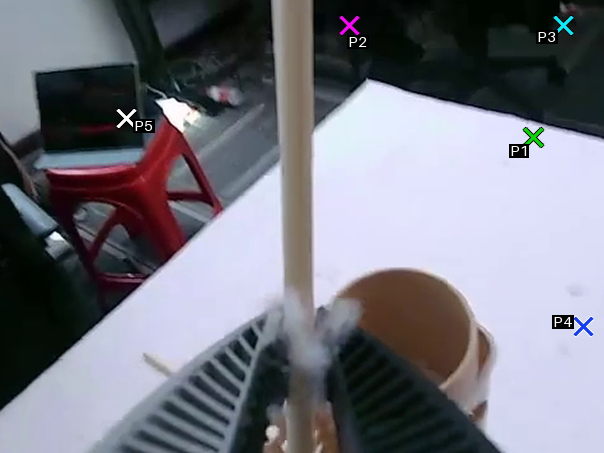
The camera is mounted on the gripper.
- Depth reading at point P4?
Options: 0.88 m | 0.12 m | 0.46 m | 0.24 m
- 0.46 m
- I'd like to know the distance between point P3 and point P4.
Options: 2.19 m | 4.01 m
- 2.19 m
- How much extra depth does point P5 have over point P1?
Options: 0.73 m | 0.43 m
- 0.73 m
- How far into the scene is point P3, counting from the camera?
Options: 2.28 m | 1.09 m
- 2.28 m
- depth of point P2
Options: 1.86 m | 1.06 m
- 1.86 m
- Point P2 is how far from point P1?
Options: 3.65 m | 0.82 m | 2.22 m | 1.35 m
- 1.35 m
